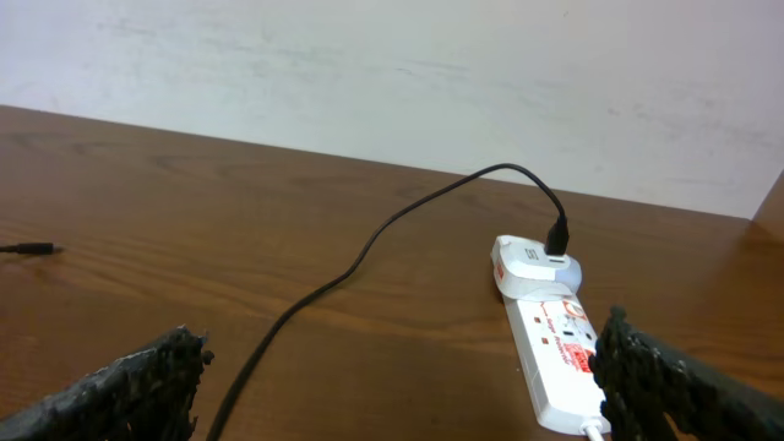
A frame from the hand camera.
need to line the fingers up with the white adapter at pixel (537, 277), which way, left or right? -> Right
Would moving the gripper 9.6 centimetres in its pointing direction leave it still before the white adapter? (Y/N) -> Y
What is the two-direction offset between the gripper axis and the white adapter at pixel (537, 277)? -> Right: 12.3 centimetres and down: 11.1 centimetres
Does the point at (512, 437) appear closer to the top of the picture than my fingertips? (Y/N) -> N
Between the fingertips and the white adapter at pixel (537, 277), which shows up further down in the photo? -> The fingertips
